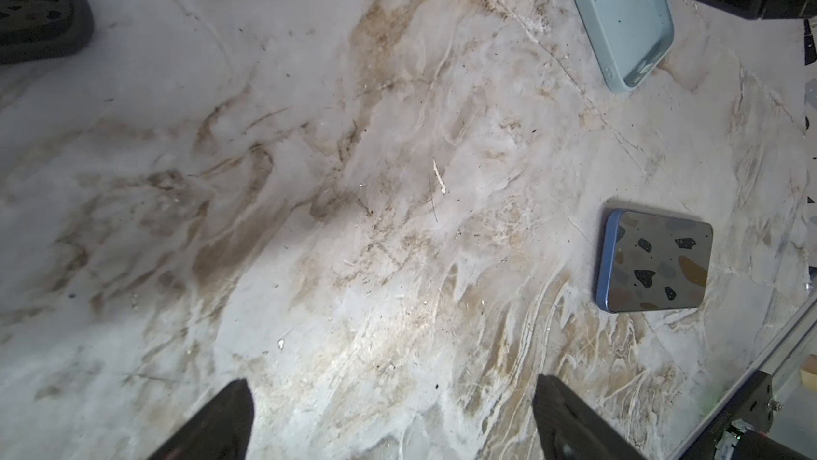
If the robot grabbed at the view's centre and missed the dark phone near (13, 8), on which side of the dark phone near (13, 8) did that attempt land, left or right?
right
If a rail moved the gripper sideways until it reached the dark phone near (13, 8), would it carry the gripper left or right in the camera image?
left
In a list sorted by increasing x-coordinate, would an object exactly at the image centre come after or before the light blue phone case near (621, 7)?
before
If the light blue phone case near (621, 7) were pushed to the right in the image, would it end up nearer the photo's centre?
no
